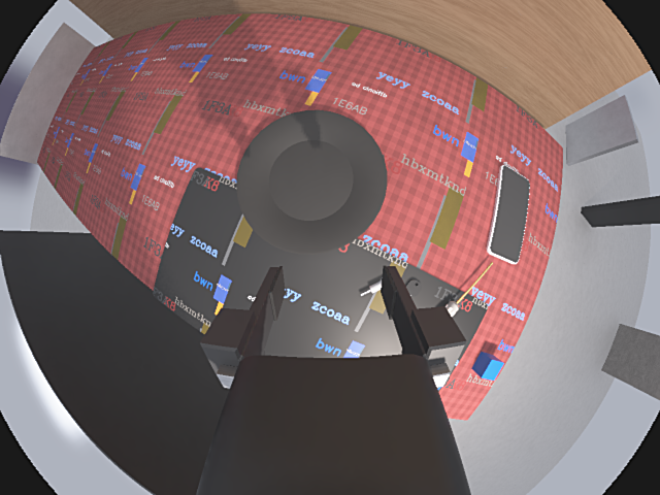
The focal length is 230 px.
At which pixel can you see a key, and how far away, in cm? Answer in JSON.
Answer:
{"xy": [414, 288], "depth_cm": 27.7}

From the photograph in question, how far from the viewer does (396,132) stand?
0.919 ft

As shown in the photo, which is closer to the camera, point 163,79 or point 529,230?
point 529,230

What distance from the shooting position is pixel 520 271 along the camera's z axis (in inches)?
10.84

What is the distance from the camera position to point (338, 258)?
0.284 metres

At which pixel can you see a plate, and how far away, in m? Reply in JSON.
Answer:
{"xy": [311, 182], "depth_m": 0.279}

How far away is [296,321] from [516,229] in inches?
13.78

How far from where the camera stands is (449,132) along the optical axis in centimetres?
27.7

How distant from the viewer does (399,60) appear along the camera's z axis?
277 mm

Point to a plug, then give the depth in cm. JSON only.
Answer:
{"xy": [372, 288], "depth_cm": 27.3}

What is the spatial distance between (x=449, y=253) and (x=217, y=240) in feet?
1.039

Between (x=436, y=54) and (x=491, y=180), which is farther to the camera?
(x=436, y=54)

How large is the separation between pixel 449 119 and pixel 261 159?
0.281m

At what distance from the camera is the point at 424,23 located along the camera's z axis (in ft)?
0.899

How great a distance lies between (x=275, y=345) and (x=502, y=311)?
13.65 inches

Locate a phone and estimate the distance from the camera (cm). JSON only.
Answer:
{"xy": [508, 216], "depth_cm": 26.7}

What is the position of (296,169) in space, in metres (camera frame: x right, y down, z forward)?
(-0.043, -0.100, 0.280)

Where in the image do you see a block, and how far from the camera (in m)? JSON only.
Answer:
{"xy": [487, 366], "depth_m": 0.249}

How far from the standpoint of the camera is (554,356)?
1.015 metres

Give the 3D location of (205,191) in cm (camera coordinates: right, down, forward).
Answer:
(-17.9, -8.1, 28.9)

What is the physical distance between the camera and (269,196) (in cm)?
28.1
